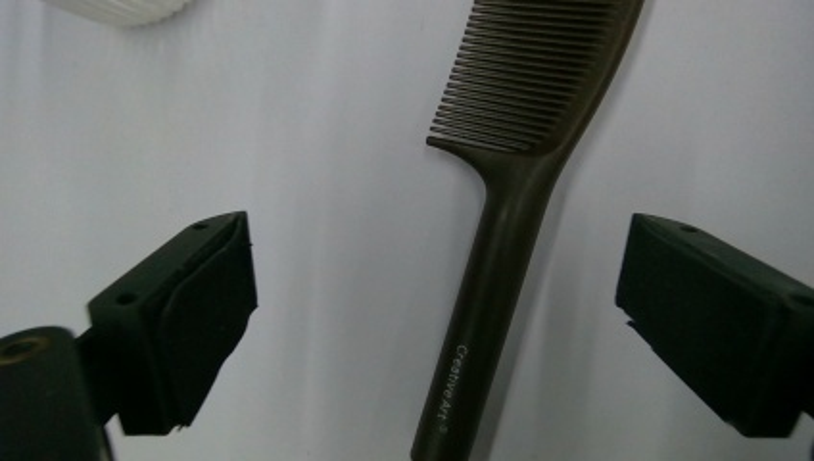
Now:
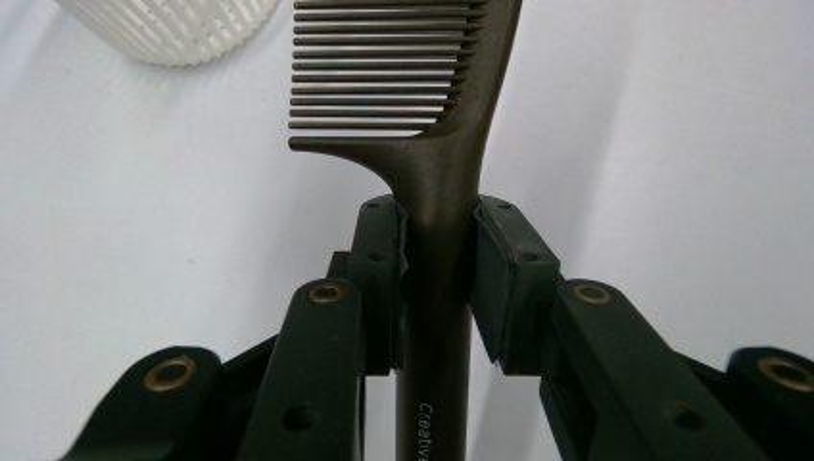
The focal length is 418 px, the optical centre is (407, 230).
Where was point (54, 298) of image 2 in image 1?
hidden
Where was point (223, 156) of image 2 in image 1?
[242, 107]
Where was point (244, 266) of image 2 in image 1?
[299, 223]
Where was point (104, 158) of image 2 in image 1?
[137, 146]
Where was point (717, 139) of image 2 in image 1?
out of view
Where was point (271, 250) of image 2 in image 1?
[321, 199]
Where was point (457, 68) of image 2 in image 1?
moved
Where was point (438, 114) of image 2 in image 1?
moved
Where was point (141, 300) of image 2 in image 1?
hidden
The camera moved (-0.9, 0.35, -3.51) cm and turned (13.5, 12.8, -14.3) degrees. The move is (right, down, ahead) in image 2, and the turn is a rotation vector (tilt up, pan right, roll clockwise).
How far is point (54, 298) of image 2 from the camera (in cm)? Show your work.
Same point in image 1: hidden, so can't triangulate
Estimated depth ≈ 19.5 cm
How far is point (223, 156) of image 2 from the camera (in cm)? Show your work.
Same point in image 1: (242, 107)
Lens distortion: small
With the camera's turn undone = (242, 107) rotated by (-13.5, -12.8, 14.3) degrees = (162, 150)
Shift in x = 162 - 223 = -61 px
Pixels from centre = 162 - 407 = -245 px
Depth = (focal length × move right - pixels from centre × move ahead) / shift = (418 × (-0.9) - (-245) × (-3.51)) / (-61) = (-376.2 - 859.95) / (-61) = -1236.15 / (-61) = 20.3 cm
